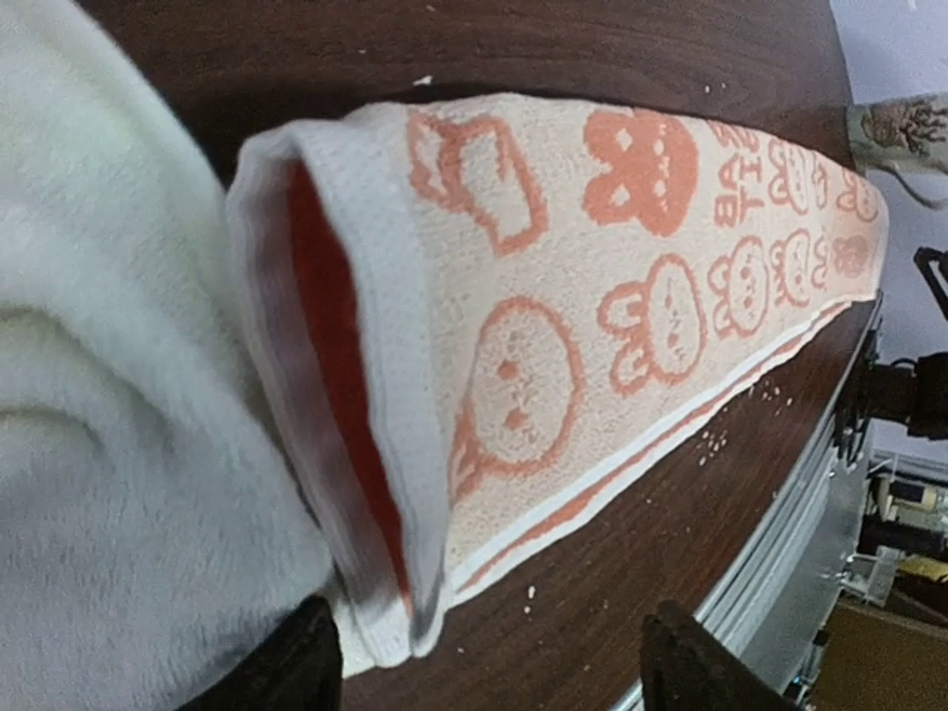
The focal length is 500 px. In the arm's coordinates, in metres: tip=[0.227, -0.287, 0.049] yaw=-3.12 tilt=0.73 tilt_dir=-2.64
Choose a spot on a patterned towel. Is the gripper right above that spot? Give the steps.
Patterned towel: pixel (508, 292)
Spot straight below the gripper: (397, 557)
Offset right in the image ~ 0.027 m
Offset up in the image ~ 0.068 m
Image right, in the arm's axes = (cos(yaw), sin(yaw)) = (cos(-3.12), sin(-3.12)) = (-1.000, -0.022)
Image up, in the arm's axes = (-sin(yaw), cos(yaw)) = (0.022, -1.000)
Move = offset right * image right + offset up * image up = 0.027 * (-1.000, -0.022) + 0.068 * (0.022, -1.000) = (-0.026, -0.069) m
Goal = tip + move = (0.227, -0.287) + (-0.026, -0.069) = (0.201, -0.356) m
Length of the move = sqrt((-0.026)**2 + (-0.069)**2) = 0.074 m
Lined up (within 0.02 m)? 0.074 >= 0.02, so no
